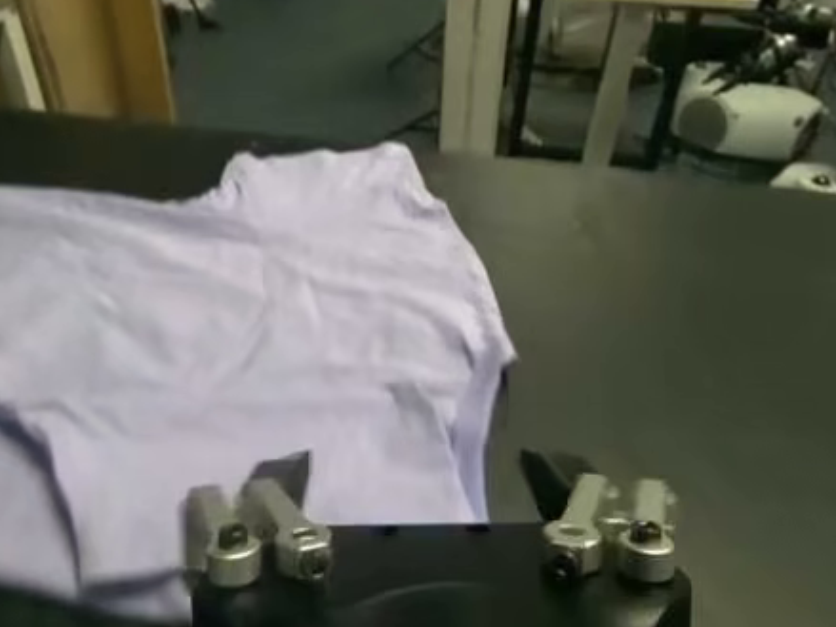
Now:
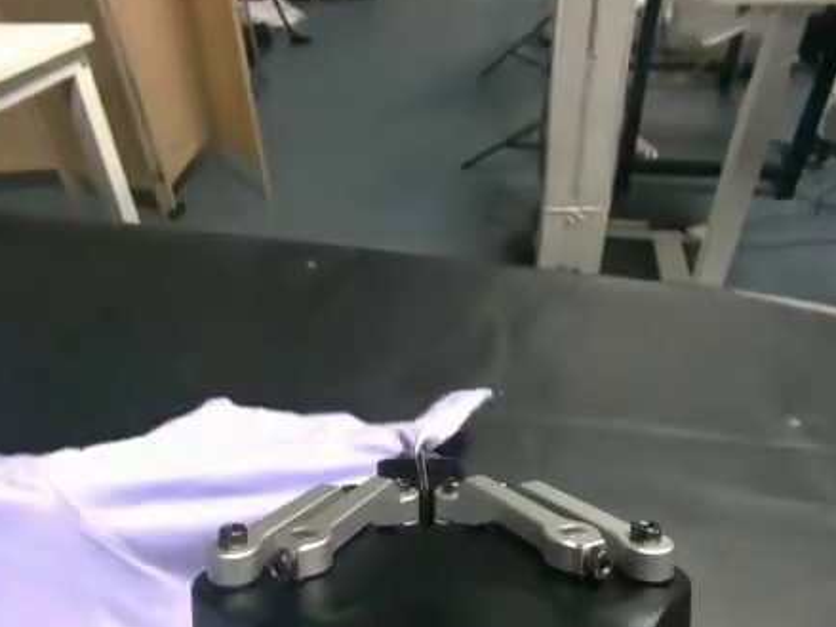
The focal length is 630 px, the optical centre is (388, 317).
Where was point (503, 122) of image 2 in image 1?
[407, 109]
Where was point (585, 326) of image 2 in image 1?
[452, 178]
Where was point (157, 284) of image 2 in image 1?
[134, 152]
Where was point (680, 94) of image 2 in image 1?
[562, 94]
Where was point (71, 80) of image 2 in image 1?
[0, 26]
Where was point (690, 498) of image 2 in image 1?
[509, 255]
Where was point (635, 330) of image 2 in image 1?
[485, 180]
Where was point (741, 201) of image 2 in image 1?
[600, 169]
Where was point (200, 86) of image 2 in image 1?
[111, 57]
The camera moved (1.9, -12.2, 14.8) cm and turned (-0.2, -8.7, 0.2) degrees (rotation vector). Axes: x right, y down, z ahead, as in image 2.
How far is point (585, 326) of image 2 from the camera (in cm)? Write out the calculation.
Match in image 1: (452, 178)
Lens distortion: small
With the camera's turn undone = (452, 178) rotated by (0.2, 8.7, -0.2) degrees = (551, 171)
Disparity in y = 171 - 326 = -155 px
Pixels from centre = 171 - 317 = -146 px
Depth = (focal length * move down - pixels from centre * move ahead) / disparity = (630 * (-12.2) - (-146) * 14.8) / (-155) = (-7686 - (-2160.8)) / (-155) = -5525.2 / (-155) = 35.6 cm
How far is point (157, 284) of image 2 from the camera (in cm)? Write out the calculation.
Match in image 1: (134, 152)
Lens distortion: small
With the camera's turn undone = (134, 152) rotated by (0.2, 8.7, -0.2) degrees = (239, 158)
Disparity in y = 158 - 284 = -126 px
Pixels from centre = 158 - 317 = -159 px
Depth = (focal length * move down - pixels from centre * move ahead) / disparity = (630 * (-12.2) - (-159) * 14.8) / (-126) = (-7686 - (-2353.2)) / (-126) = -5332.8 / (-126) = 42.3 cm
